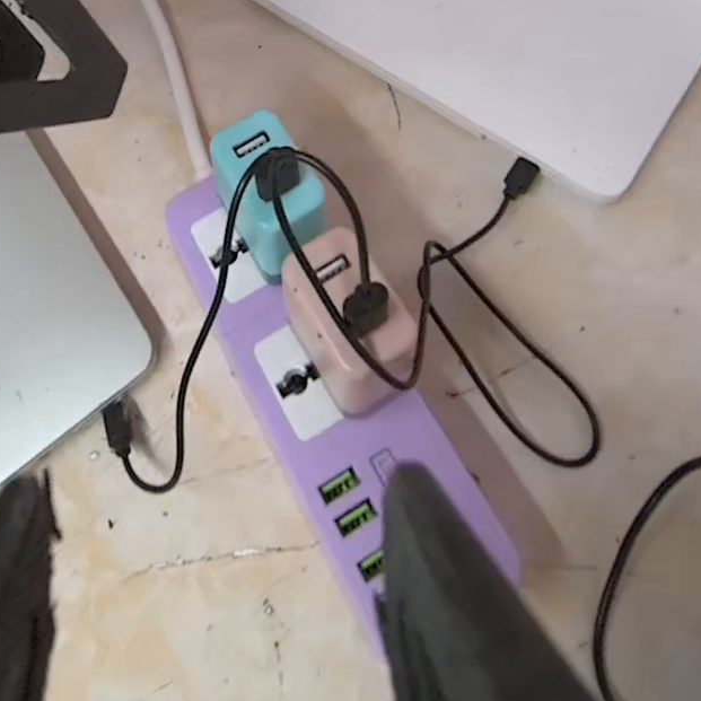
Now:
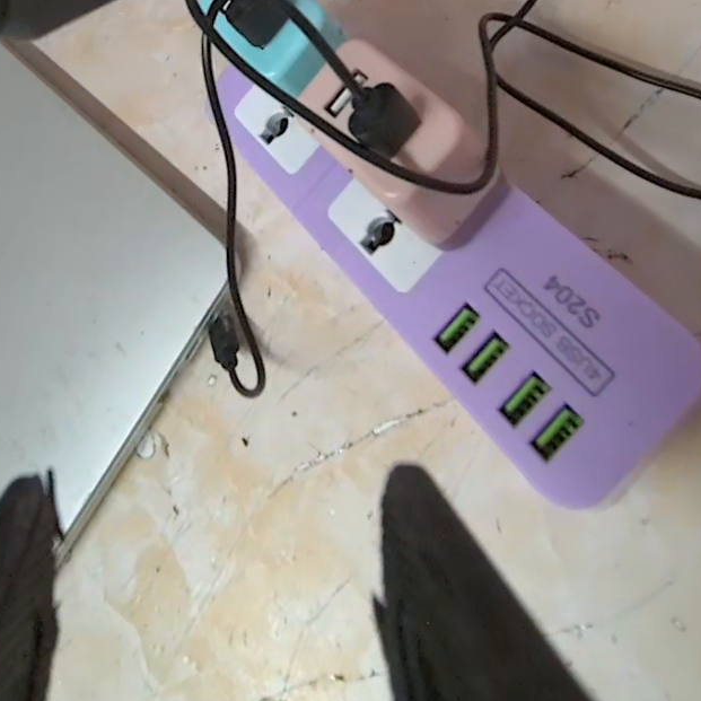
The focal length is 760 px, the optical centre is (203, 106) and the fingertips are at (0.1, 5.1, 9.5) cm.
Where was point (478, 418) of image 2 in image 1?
[335, 567]
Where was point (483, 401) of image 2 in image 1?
[346, 554]
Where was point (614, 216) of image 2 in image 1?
[475, 441]
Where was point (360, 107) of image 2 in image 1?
[363, 294]
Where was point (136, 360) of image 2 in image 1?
[31, 413]
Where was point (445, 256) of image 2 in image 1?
[344, 422]
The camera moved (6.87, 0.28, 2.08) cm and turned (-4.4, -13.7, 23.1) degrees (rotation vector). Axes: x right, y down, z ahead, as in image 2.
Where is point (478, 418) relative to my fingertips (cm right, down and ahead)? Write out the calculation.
Match in image 1: (335, 567)
Lens distortion: small
Without the rotation = (335, 567) rotated by (4.4, 13.7, -23.1) degrees = (696, 404)
Shift in x = 696 - 478 = 218 px
Pixels from centre = 696 - 203 = 493 px
Depth = (focal length × move right - pixels from centre × move ahead) / shift = (760 × 6.87 - 493 × 2.08) / 218 = (5221.2 - 1025.44) / 218 = 4195.76 / 218 = 19.2 cm
Right of the camera ≈ 6.9 cm
Down from the camera ≈ 7.4 cm
From the fingertips = (right, down, depth) - fingertips = (6.9, 7.4, 19.2) - (0.1, 5.1, 9.5) = (6.8, 2.3, 9.7) cm
If I closed now, would that point be between the fingertips? no
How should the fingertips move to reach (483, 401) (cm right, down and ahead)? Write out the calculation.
Match in image 1: (346, 554)
Lens distortion: small
Without the rotation = (346, 554) rotated by (4.4, 13.7, -23.1) degrees = (703, 388)
Shift in x = 703 - 483 = 220 px
Pixels from centre = 703 - 203 = 500 px
Depth = (focal length × move right - pixels from centre × move ahead) / shift = (760 × 6.87 - 500 × 2.08) / 220 = (5221.2 - 1040) / 220 = 4181.2 / 220 = 19.0 cm
Right of the camera ≈ 7.0 cm
Down from the camera ≈ 6.9 cm
From the fingertips = (right, down, depth) - fingertips = (7.0, 6.9, 19.0) - (0.1, 5.1, 9.5) = (6.9, 1.8, 9.5) cm
If I closed now, would that point be between the fingertips? no
